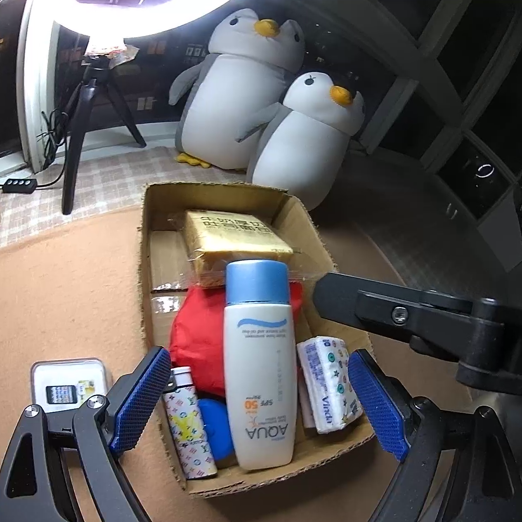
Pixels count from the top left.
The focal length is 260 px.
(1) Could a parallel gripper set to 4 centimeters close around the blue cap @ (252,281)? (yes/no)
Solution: Yes
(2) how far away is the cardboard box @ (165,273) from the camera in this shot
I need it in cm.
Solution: 24.2 centimeters
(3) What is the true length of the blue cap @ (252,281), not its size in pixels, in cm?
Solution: 4.2 centimeters
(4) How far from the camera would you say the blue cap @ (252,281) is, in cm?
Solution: 16.4 centimeters
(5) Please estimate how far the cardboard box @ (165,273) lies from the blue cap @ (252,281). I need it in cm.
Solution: 11.9 centimeters
